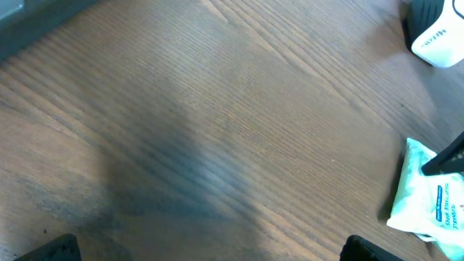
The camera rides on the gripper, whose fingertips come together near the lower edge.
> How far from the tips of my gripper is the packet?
25.0 cm.
